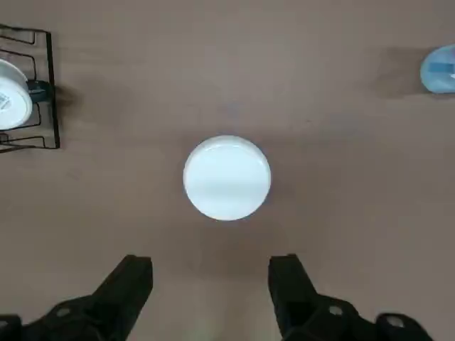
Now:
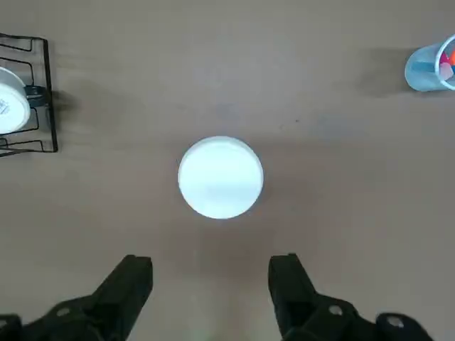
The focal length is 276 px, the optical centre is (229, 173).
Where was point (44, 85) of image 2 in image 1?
[47, 80]
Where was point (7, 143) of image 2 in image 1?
[8, 139]
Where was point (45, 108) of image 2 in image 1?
[47, 103]
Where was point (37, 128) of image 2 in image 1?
[39, 123]
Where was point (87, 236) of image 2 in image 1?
[89, 235]
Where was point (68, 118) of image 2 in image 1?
[71, 113]
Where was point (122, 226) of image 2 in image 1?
[125, 226]
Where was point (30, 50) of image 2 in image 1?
[32, 42]
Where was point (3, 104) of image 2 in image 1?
[4, 99]
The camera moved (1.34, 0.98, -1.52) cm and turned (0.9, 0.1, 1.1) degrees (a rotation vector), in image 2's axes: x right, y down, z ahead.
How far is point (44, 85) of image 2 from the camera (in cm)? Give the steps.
Match in image 1: (47, 80)
Lens distortion: small
Without the rotation = (47, 80) rotated by (-0.9, -0.1, -1.1) degrees = (46, 88)
Parallax in y = 88 - 85 = 3 px, too small to triangulate
Depth by eye ≈ 56.0 cm
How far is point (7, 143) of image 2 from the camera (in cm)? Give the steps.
Match in image 1: (8, 139)
Lens distortion: small
Without the rotation = (8, 139) rotated by (-0.9, -0.1, -1.1) degrees = (7, 148)
Parallax in y = 148 - 143 = 5 px, too small to triangulate
Depth by eye ≈ 58.8 cm
